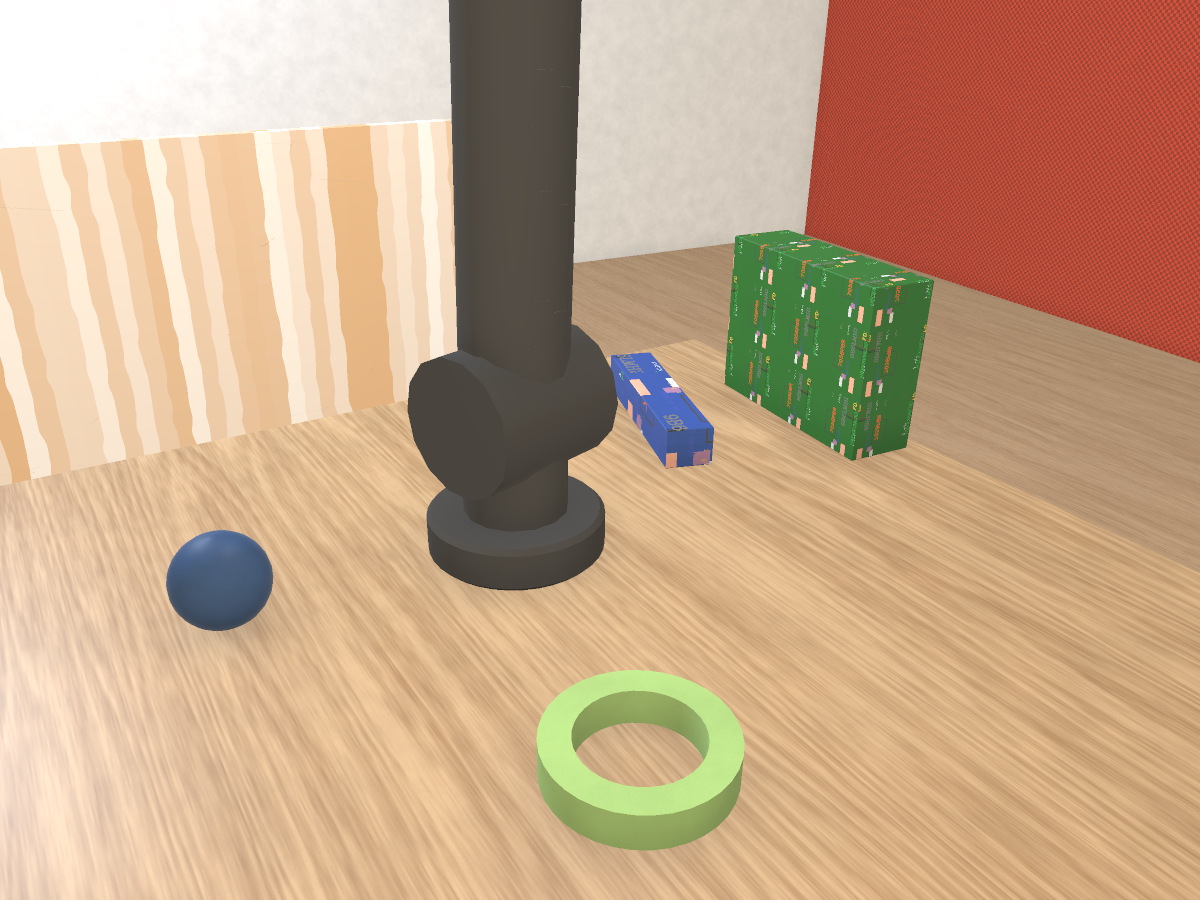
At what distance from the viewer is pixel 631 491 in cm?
84.5

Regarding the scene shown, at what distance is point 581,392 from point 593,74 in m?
3.628

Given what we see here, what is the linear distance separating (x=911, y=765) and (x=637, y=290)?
11.386 feet

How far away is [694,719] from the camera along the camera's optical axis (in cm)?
55.7

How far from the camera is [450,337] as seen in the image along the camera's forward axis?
139.5cm

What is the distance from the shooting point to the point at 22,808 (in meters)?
0.514

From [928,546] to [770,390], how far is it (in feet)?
0.921

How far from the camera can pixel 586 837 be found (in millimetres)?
502

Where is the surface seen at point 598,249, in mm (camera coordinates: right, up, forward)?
(-7, 890, 4325)

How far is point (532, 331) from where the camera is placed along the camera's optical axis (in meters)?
0.648

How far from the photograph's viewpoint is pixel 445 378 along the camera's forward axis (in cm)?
66.3

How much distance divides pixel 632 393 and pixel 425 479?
0.767 ft

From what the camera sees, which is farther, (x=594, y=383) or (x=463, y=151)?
(x=594, y=383)

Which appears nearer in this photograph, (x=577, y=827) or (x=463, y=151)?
(x=577, y=827)

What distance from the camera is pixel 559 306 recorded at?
654 millimetres

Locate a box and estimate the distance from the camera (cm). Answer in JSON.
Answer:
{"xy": [662, 411], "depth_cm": 90.9}

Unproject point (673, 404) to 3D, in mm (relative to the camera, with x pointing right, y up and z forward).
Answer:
(70, 43, 925)
